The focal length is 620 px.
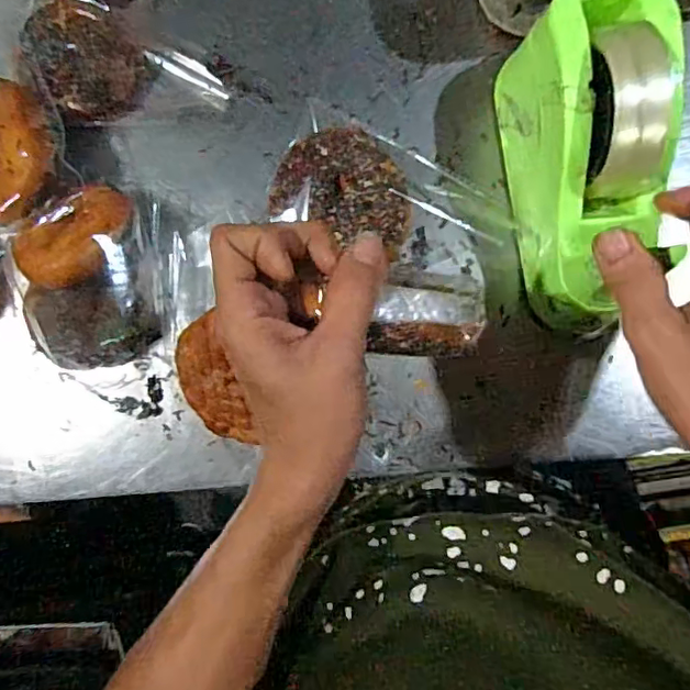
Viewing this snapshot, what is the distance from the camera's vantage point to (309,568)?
1.214 feet

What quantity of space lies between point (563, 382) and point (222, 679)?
1.012ft

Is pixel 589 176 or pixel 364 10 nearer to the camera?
pixel 589 176

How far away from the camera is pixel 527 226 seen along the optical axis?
443 mm

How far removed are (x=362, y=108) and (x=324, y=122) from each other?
1.21 inches

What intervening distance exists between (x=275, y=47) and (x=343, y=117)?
80mm

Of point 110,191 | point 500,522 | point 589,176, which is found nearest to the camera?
point 500,522

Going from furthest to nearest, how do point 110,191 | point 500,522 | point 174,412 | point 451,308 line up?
point 174,412 > point 110,191 > point 500,522 > point 451,308

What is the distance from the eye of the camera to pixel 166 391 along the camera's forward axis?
0.47 m

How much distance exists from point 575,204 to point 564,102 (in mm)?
60

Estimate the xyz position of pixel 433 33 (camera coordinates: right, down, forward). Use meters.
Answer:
(0.066, -0.241, 0.487)

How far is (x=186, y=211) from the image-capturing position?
473mm

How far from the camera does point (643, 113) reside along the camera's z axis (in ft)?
1.15

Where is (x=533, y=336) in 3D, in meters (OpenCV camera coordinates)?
(0.134, -0.006, 0.470)

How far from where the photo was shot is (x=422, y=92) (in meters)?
0.48

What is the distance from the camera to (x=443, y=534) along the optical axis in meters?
0.36

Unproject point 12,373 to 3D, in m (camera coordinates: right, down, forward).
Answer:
(-0.268, 0.023, 0.465)

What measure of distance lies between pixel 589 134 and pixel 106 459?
406mm

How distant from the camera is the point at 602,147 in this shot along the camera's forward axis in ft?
1.23

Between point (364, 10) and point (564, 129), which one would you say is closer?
point (564, 129)

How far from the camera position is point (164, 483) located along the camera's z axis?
0.47 metres

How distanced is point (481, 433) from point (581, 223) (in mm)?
165

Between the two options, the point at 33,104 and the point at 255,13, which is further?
the point at 255,13
